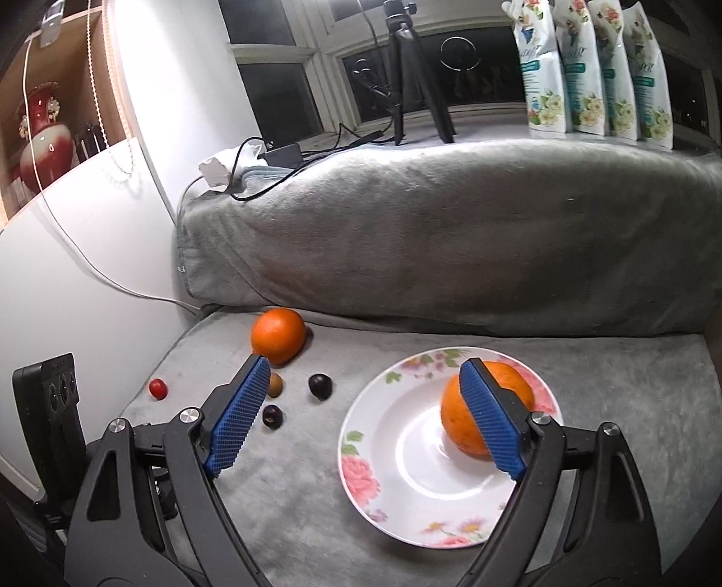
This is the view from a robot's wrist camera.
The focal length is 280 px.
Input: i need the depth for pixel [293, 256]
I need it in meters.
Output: roughly 0.323 m
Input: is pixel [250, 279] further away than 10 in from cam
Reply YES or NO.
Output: YES
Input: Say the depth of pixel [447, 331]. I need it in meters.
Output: roughly 0.305 m
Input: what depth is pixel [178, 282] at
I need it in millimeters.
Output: roughly 458 mm
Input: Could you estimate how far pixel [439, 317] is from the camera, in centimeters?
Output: roughly 29.5 cm
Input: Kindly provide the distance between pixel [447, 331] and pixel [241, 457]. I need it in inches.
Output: roughly 10.7 in
